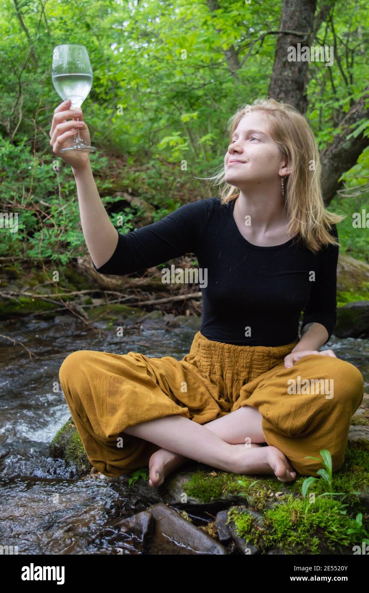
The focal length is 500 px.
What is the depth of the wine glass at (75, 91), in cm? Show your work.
Edges: (70, 44), (74, 150)
Real size ≈ 38.0 cm
Size in pixels = sqrt((74 - 70)^2 + (150 - 44)^2) = 106 px
Distance = focal length * real size / size in pixels = 500 * 38.0 / 106 = 179.2 cm
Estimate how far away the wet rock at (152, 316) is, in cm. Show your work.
Edges: (141, 318), (163, 315)
Real size ≈ 26.6 cm
Size in pixels = sqrt((163 - 141)^2 + (318 - 315)^2) = 22 px
Distance = focal length * real size / size in pixels = 500 * 26.6 / 22 = 604.5 cm
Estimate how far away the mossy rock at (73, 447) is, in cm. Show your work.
Edges: (67, 421), (89, 475)
Real size ≈ 31.8 cm
Size in pixels = sqrt((89 - 67)^2 + (475 - 421)^2) = 58 px
Distance = focal length * real size / size in pixels = 500 * 31.8 / 58 = 274.1 cm
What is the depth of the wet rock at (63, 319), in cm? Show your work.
Edges: (53, 320), (75, 320)
Real size ≈ 24.7 cm
Size in pixels = 75 - 53 = 22 px
Distance = focal length * real size / size in pixels = 500 * 24.7 / 22 = 561.4 cm
